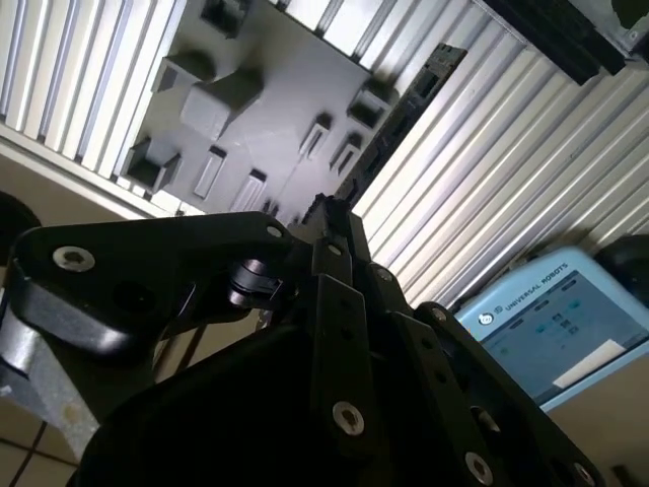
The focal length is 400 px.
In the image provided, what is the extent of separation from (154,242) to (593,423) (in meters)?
2.296

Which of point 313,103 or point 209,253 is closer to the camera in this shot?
point 209,253

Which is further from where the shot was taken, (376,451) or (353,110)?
(353,110)

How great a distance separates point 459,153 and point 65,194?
17.35 inches

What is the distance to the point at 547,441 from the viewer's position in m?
0.081

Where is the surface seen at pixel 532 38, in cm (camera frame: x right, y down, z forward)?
(12.3, -12.0, 23.3)

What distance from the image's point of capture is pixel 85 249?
2.93 inches

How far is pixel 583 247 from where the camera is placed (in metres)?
0.455

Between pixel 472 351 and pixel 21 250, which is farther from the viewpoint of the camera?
pixel 472 351

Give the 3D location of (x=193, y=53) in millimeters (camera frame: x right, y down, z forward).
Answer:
(-120, -175, 367)

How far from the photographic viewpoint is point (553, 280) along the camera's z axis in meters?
0.433

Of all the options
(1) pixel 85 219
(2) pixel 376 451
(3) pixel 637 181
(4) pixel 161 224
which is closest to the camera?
(2) pixel 376 451

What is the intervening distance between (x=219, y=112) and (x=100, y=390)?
0.225 meters

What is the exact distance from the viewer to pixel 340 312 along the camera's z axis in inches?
3.45

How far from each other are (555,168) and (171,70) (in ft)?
1.273

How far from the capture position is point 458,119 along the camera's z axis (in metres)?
0.393

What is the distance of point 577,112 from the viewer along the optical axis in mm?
383

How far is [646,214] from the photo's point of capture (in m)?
0.432

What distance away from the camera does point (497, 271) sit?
477 mm

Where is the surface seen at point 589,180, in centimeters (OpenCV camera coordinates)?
(27.8, -6.6, 41.5)

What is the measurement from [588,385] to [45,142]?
72.0 cm

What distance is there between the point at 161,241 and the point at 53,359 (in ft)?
0.099

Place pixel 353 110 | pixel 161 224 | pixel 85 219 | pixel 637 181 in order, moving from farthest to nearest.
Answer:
1. pixel 85 219
2. pixel 637 181
3. pixel 353 110
4. pixel 161 224
